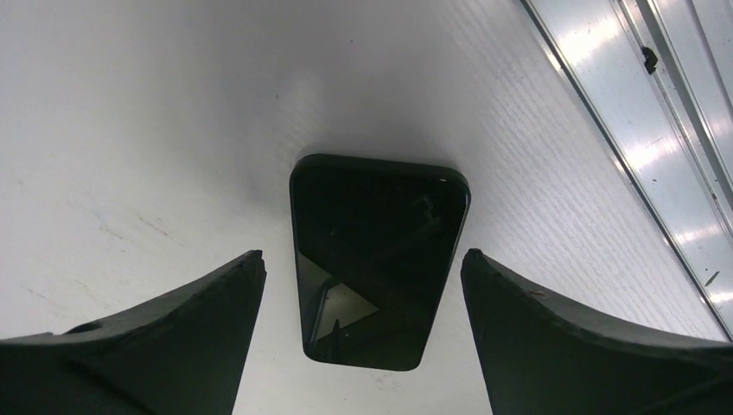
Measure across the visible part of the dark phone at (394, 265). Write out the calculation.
Real size ≈ 7.1 cm
Edges: (296, 255), (447, 271)
Apparent size = sqrt((447 - 296)^2 + (271 - 255)^2) = 152 px
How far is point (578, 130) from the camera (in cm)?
13.8
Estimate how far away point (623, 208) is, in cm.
15.7
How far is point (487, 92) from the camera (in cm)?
13.1
